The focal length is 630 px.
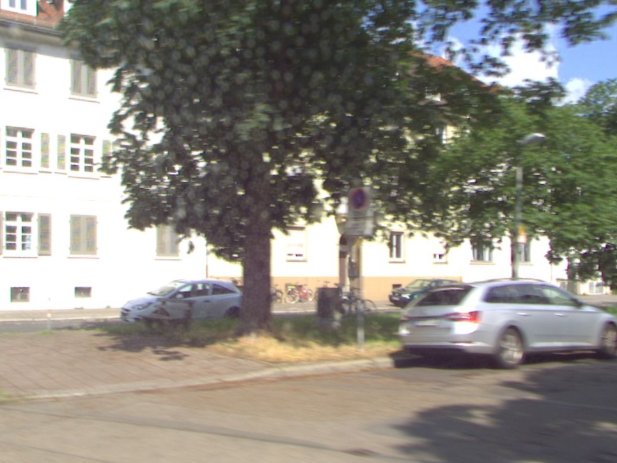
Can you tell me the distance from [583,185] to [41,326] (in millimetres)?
15902

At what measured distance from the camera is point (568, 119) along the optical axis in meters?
18.0

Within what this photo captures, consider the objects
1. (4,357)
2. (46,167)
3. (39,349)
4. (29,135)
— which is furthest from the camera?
(29,135)

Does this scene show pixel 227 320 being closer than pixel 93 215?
Yes

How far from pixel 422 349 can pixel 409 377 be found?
141 centimetres

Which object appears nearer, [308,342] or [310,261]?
[308,342]

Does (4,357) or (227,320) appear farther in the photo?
(227,320)

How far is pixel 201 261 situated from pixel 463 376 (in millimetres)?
21493

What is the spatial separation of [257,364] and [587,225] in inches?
449

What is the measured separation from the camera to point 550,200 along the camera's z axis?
18.9m

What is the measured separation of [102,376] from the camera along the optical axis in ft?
30.6

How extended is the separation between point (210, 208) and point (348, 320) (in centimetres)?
697

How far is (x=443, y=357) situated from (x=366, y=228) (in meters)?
2.70

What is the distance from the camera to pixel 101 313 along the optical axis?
917 inches

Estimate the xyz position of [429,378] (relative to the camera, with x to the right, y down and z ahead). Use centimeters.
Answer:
(179, 210, 935)

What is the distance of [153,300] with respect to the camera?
725 inches

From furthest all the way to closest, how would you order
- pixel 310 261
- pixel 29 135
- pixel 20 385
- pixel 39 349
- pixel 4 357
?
1. pixel 310 261
2. pixel 29 135
3. pixel 39 349
4. pixel 4 357
5. pixel 20 385

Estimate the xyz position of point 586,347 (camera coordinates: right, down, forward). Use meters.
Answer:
(4.97, 2.01, 11.54)

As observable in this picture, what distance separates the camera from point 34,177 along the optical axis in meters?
25.2

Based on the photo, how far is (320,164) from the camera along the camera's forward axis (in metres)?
13.9

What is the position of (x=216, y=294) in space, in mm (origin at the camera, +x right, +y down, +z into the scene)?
(-2920, 1923, 19603)

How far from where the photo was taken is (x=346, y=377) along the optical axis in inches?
373

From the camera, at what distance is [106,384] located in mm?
8791
